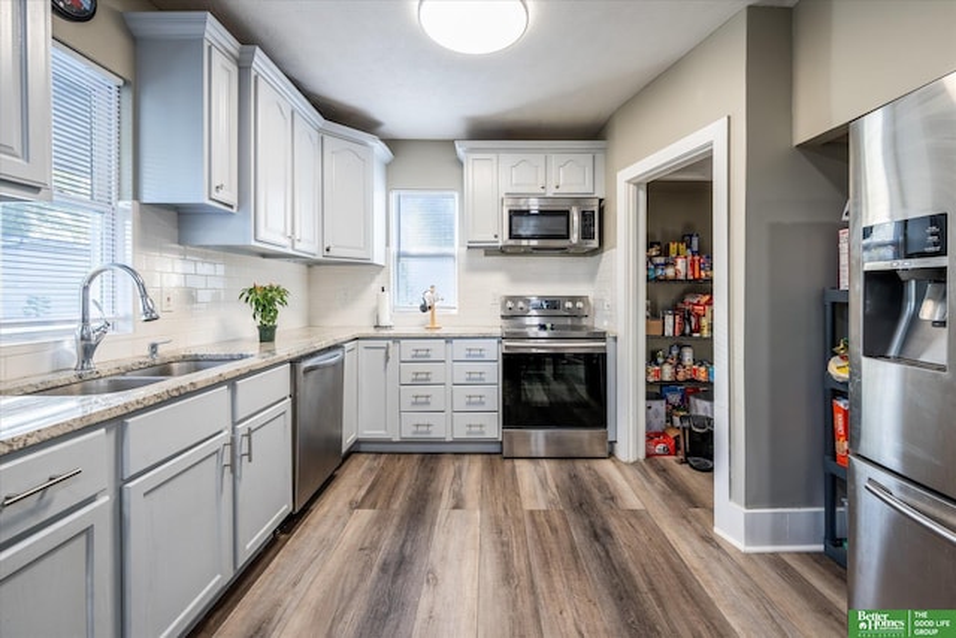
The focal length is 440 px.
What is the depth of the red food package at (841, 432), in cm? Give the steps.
Endpoints: (840, 398), (842, 466)
Physical size ~ 29.3 cm
Size in pixels = sqrt((842 - 840)**2 + (466 - 398)**2) = 68 px
Depth = focal length * physical size / size in pixels = 440 * 29.3 / 68 = 189.6 cm
